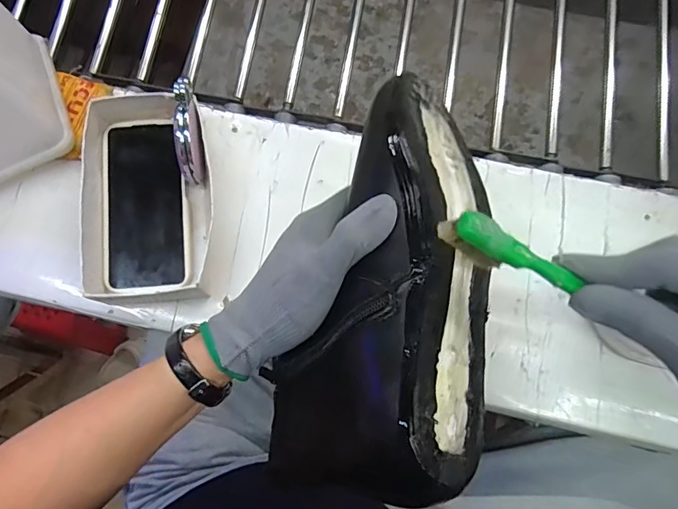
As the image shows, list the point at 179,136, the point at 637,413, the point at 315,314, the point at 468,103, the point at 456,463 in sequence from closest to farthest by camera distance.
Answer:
the point at 456,463 → the point at 315,314 → the point at 179,136 → the point at 637,413 → the point at 468,103

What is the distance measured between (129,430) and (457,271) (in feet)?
0.677

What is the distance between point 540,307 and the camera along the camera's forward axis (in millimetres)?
456

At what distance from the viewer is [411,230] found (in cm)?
25.4

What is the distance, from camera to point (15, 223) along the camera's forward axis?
0.447 metres

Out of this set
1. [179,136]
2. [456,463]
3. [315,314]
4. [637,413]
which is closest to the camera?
[456,463]

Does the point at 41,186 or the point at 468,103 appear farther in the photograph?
the point at 468,103

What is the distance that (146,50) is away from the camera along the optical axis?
54.3 centimetres

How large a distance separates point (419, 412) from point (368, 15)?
2.296 ft

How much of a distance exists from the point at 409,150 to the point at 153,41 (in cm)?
43.1

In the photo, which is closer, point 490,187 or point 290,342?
point 290,342

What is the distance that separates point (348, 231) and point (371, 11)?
631 mm

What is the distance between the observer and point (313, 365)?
0.916ft

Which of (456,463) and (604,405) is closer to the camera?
(456,463)

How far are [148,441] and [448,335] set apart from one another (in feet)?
0.610

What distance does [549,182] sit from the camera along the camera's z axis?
0.488 m

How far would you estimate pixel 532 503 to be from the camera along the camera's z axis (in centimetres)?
47.8

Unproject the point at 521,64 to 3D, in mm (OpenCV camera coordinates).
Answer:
(272, -285, 745)

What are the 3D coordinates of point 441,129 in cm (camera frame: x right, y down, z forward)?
(6.3, -7.7, 30.4)

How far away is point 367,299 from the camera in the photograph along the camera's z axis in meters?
0.250

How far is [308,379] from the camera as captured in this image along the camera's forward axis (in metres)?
0.282

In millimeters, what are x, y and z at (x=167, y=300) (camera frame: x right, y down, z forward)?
(-161, 43, 436)

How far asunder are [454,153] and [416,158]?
4.7 centimetres
